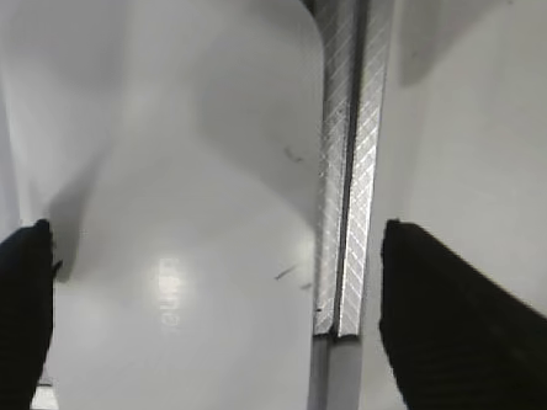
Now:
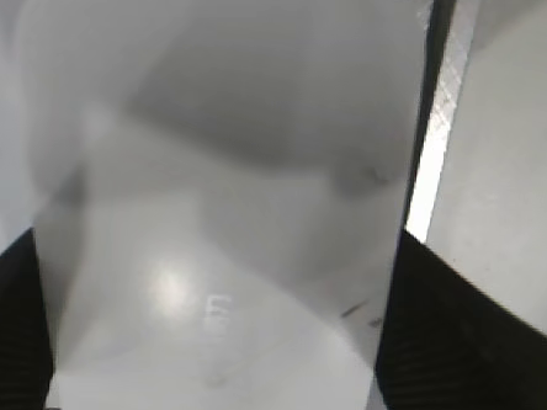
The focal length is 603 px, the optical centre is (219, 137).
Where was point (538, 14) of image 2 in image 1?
[455, 27]
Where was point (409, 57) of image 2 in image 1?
[309, 56]
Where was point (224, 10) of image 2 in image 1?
[156, 19]
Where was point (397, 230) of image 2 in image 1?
[315, 206]
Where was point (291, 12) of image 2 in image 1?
[210, 21]
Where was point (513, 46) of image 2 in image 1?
[435, 56]
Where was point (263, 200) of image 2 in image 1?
[195, 178]
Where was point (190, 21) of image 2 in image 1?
[129, 29]
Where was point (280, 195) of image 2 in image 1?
[209, 174]
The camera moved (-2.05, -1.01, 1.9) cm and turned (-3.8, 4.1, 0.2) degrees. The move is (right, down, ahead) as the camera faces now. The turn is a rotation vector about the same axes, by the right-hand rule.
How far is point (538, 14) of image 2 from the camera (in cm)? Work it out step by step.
Same point in image 1: (455, 27)
Lens distortion: small
With the camera's turn undone = (455, 27) rotated by (3.8, -4.1, -0.2) degrees = (409, -12)
Disparity in x = 409 - 538 = -129 px
Pixels from centre = 409 - 219 = 190 px
Depth = (focal length · move right - pixels from centre · move ahead) / disparity = (603 · (-2.05) - 190 · 1.9) / (-129) = (-1236.15 - 361) / (-129) = -1597.15 / (-129) = 12.4 cm
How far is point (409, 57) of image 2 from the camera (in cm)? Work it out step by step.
Same point in image 1: (309, 56)
Lens distortion: small
With the camera's turn undone = (309, 56) rotated by (3.8, -4.1, -0.2) degrees = (266, 15)
Disparity in x = 266 - 409 = -143 px
Pixels from centre = 266 - 219 = 47 px
Depth = (focal length · move right - pixels from centre · move ahead) / disparity = (603 · (-2.05) - 47 · 1.9) / (-143) = (-1236.15 - 89.3) / (-143) = -1325.45 / (-143) = 9.3 cm
